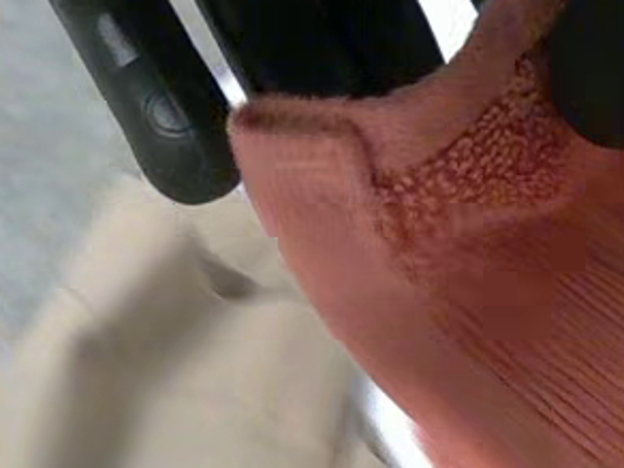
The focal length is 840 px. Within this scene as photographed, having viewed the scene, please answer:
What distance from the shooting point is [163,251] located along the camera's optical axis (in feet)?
0.689

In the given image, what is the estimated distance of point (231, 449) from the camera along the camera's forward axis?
0.636 feet

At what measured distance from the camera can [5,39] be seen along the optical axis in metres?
0.559

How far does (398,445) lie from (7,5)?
460 millimetres

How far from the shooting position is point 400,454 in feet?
0.629

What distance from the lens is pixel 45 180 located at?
59.3 cm

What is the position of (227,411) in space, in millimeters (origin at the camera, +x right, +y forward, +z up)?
(-19, 201, -41)

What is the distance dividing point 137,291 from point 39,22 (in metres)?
0.406

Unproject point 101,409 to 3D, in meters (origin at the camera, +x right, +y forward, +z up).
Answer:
(-0.047, 0.201, -0.040)

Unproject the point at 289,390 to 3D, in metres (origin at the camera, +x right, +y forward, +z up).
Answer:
(-0.005, 0.203, -0.036)

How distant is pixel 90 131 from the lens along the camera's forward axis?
0.589 meters

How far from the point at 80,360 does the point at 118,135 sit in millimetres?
414

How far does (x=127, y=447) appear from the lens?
0.199m

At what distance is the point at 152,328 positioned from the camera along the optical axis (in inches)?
8.25

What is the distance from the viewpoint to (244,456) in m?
0.192
